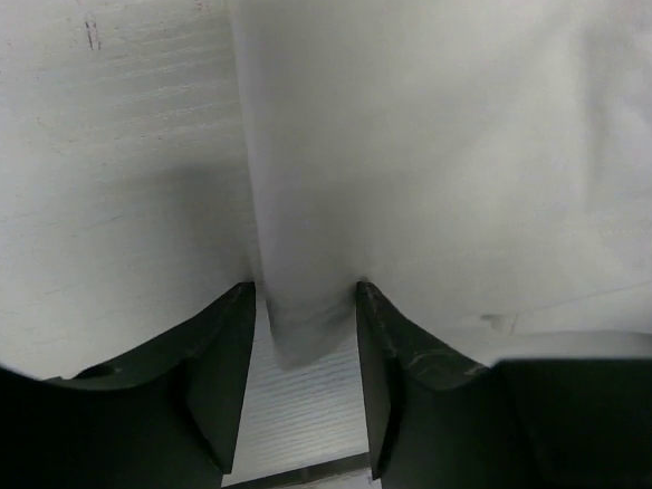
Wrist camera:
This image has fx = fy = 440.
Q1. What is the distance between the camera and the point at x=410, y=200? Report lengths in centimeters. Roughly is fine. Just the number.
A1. 14

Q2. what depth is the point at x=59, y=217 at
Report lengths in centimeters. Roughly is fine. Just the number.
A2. 12

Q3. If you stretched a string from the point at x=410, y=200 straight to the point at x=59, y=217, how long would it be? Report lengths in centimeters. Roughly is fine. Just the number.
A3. 10

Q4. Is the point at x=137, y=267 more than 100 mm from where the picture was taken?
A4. yes

